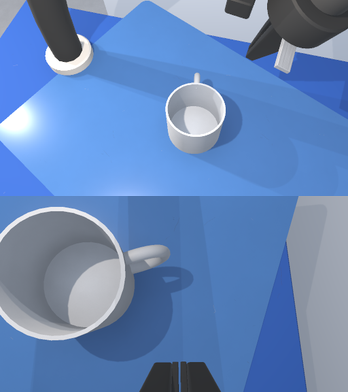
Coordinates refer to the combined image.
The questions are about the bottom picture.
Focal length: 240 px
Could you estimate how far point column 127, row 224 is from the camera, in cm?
Somewhere near 25.2 cm.
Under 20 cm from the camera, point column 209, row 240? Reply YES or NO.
NO
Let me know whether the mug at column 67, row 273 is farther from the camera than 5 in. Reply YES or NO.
YES
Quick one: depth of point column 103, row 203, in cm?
Looks like 25.2 cm.
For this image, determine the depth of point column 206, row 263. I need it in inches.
Close to 10.1 in.
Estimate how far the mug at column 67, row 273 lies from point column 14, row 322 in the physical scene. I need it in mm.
About 89 mm.
